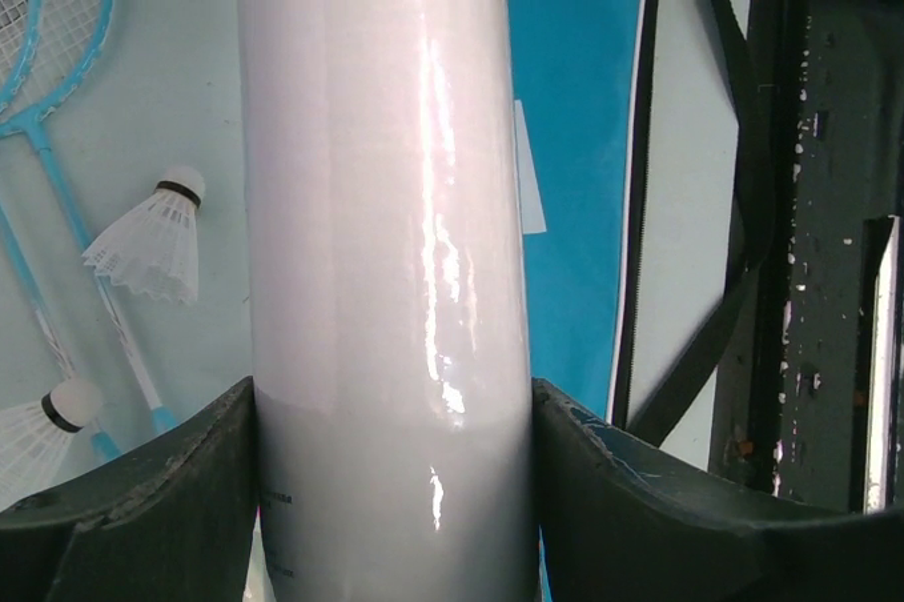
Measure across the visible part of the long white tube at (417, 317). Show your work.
Actual size ≈ 5.8 cm
Opposite edges: (253, 325), (524, 313)
Size in the image = √((524 − 253)² + (325 − 313)²) = 271 px
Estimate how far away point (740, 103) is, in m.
0.343
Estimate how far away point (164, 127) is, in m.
0.364
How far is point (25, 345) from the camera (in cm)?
35.3
